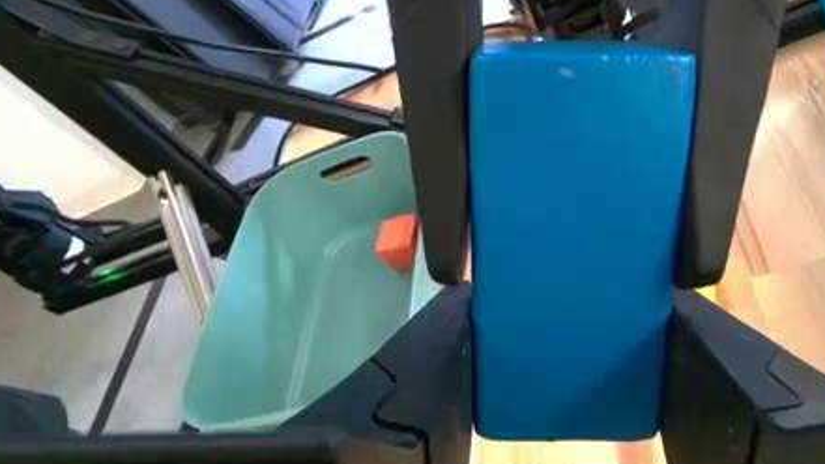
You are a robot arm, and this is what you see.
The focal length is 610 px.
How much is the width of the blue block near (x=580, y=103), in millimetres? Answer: 29 millimetres
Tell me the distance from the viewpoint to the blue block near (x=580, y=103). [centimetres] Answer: 8.1 centimetres
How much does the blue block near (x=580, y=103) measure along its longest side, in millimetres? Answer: 59 millimetres
